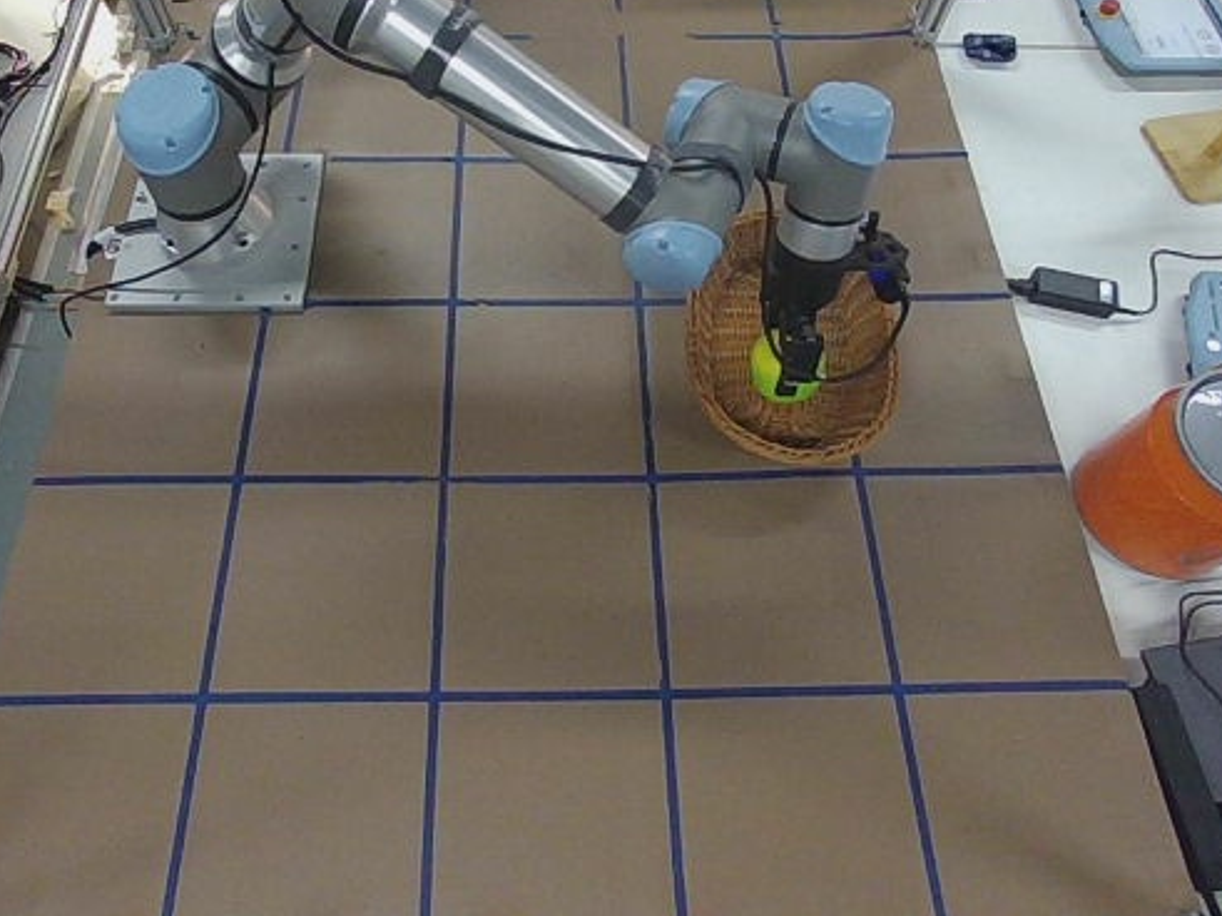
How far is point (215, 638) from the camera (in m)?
0.978
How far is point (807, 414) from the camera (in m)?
1.084
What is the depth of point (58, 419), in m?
1.107
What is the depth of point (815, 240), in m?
0.855
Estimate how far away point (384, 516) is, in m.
1.045
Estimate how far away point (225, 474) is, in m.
1.067
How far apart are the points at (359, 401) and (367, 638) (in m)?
0.282
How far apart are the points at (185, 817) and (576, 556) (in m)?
0.463
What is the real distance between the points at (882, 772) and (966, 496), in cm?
32.3
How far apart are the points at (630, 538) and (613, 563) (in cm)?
3.5
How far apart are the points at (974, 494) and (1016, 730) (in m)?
0.252
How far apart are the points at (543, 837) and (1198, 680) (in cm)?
68.5
